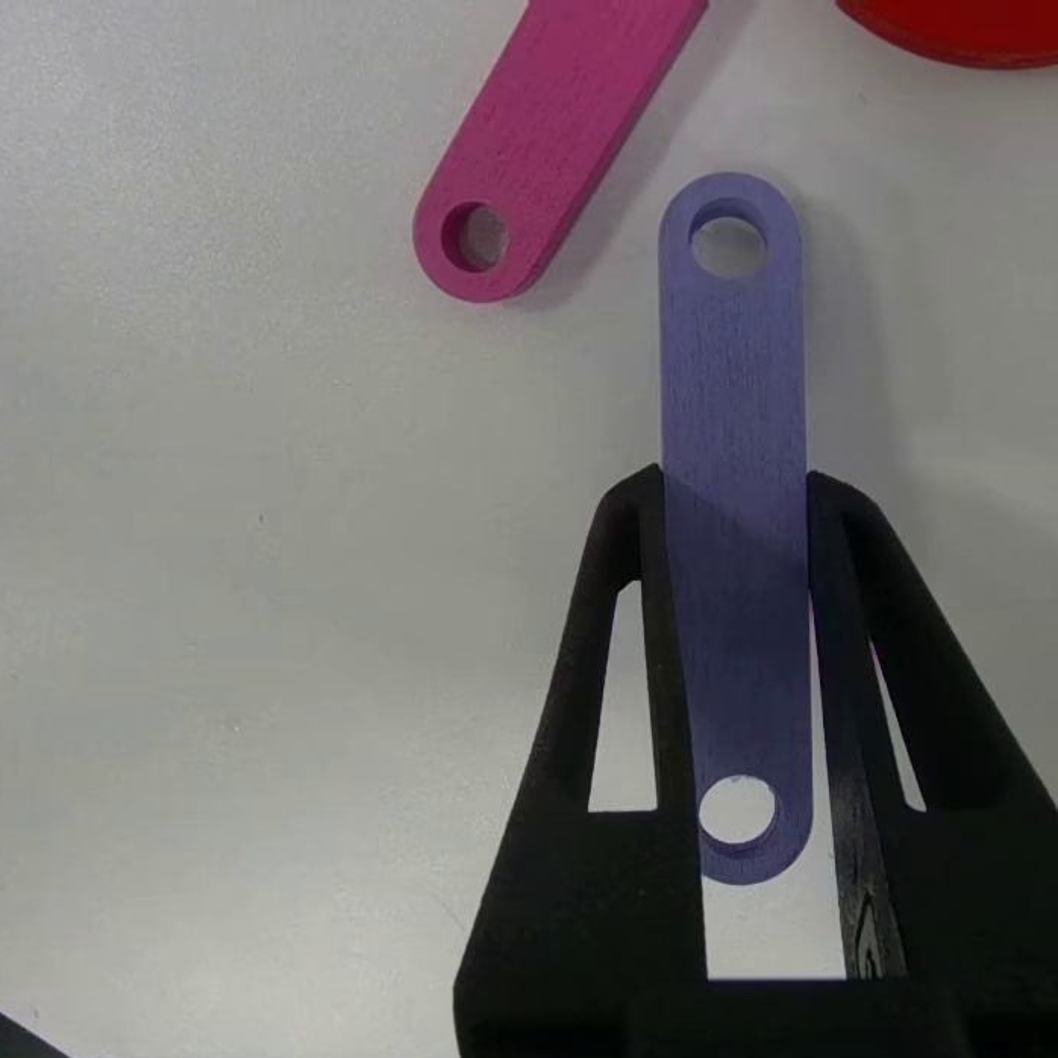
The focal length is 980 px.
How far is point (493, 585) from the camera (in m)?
0.15
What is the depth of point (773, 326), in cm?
11.5
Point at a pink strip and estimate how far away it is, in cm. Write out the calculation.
Pixel: (591, 47)
Edge pixels: (482, 88), (607, 165)
Size in the image = √((607 − 482)² + (165 − 88)²) = 147 px
Actual size ≈ 1.9 cm
Depth = focal length × actual size ÷ size in the image = 980 × 1.9 ÷ 147 = 12.7 cm
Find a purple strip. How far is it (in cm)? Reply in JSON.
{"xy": [734, 320], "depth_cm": 11.5}
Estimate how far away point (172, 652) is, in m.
0.16
